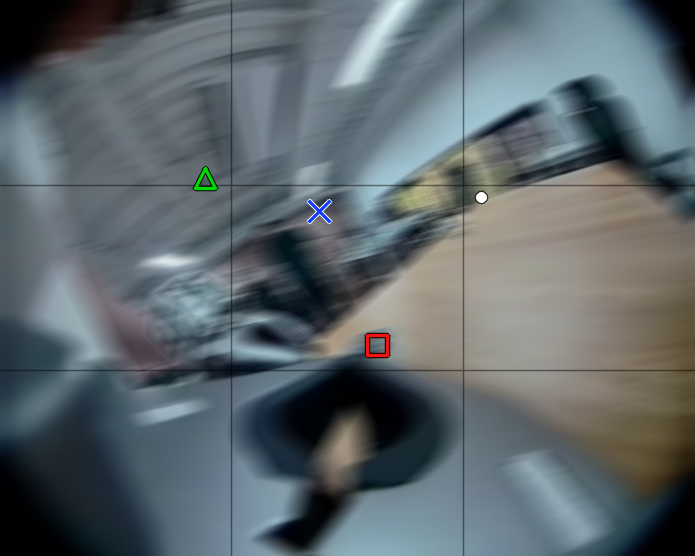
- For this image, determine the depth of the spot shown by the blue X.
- About 4.60 meters from the camera.
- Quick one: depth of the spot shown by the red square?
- Roughly 0.28 meters.
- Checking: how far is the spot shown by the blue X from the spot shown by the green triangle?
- I'd say 3.01 meters.
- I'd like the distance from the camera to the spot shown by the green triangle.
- 1.93 meters from the camera.
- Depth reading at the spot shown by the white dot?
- Somewhere near 2.21 meters.
